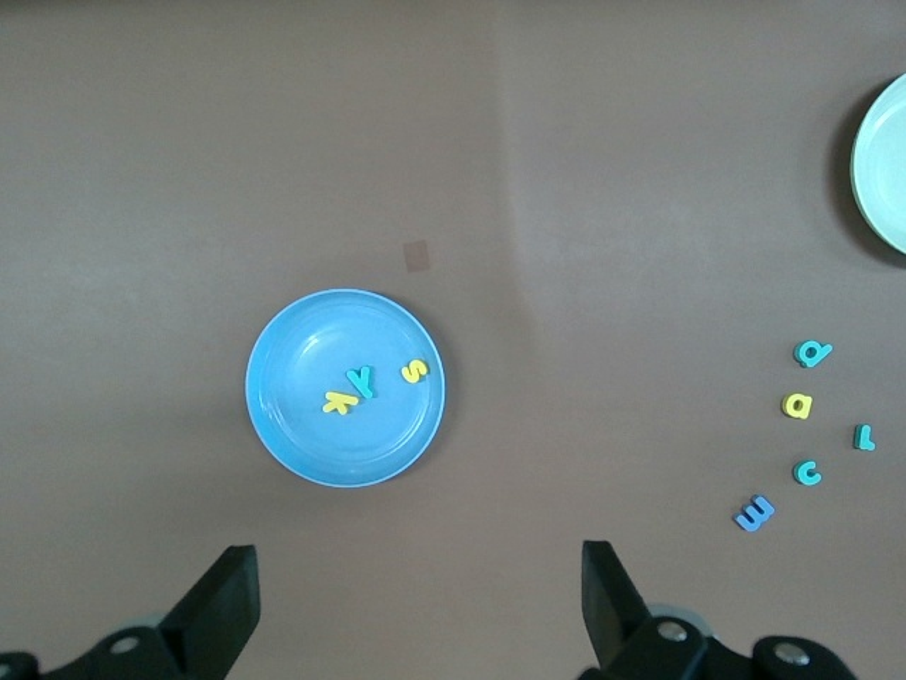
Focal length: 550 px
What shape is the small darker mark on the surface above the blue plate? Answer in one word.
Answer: Square
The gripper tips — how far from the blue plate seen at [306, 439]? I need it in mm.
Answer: 428
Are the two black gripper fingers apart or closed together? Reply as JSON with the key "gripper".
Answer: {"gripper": "apart"}
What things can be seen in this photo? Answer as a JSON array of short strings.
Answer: ["blue plate", "pale mint plate", "small colourful letters", "black gripper fingers", "grey-brown surface"]
